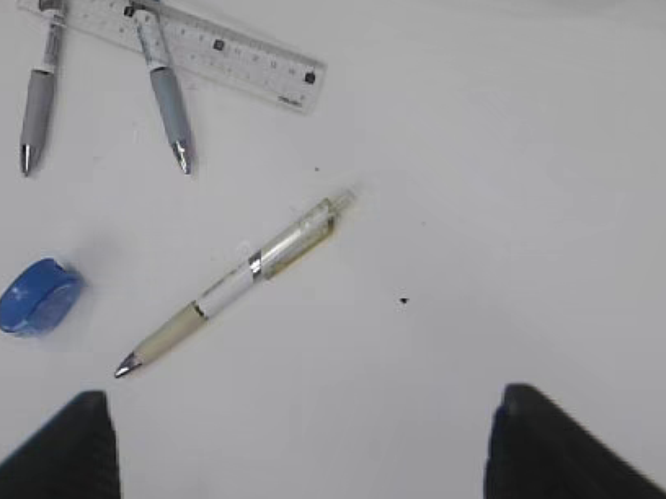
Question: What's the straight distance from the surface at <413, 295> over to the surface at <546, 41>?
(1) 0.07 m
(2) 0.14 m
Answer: 2

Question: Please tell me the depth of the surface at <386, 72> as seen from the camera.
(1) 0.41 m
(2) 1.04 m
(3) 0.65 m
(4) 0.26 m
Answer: 1

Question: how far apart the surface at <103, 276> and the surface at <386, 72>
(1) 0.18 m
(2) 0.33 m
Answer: 1

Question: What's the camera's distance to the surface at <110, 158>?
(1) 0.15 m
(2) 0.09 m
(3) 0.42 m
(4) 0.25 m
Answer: 3

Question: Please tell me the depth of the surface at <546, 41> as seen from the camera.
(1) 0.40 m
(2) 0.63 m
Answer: 1

